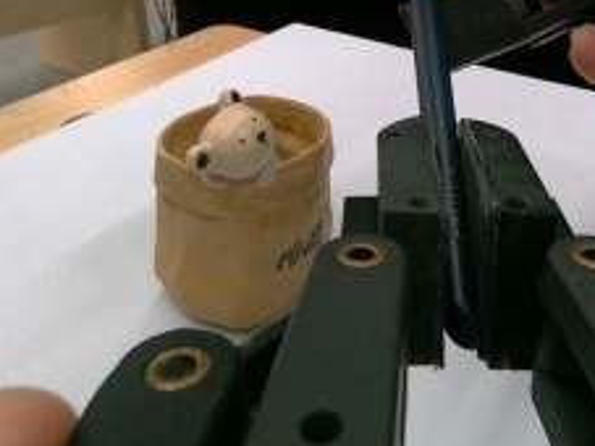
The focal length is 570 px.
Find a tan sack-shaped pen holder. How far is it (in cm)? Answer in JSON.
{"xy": [245, 232], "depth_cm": 22.5}
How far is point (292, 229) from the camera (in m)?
0.239
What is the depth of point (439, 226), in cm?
8.0
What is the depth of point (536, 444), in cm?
21.3
